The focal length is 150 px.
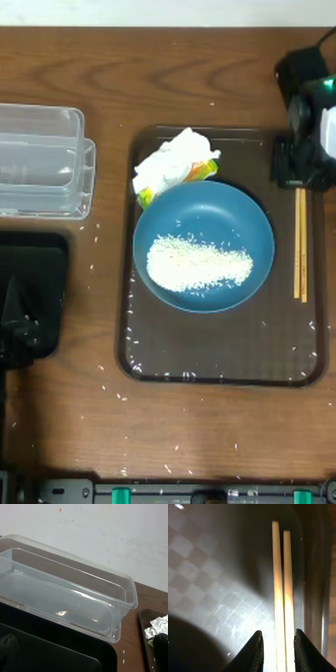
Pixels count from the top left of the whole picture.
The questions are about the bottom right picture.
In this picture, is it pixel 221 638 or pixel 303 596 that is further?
pixel 221 638

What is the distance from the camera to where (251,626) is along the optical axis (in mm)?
128

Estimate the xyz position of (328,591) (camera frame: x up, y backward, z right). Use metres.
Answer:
(-0.003, -0.110, 0.060)

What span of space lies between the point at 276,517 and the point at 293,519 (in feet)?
0.037

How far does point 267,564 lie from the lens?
0.109 m

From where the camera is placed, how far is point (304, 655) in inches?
2.38

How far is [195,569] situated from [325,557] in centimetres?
9.5

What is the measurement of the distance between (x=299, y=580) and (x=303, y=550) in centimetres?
2.3

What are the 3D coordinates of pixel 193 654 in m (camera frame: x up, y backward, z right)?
(-0.059, -0.143, -0.051)

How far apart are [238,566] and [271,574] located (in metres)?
0.025

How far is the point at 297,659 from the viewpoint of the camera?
79 millimetres

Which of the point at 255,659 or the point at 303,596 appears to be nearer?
the point at 255,659

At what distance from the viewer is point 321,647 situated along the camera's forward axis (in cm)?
12.7

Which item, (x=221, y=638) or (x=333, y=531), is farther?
(x=221, y=638)

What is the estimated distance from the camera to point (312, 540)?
0.100 m

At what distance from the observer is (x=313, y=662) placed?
0.179ft

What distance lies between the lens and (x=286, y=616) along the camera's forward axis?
0.115 meters
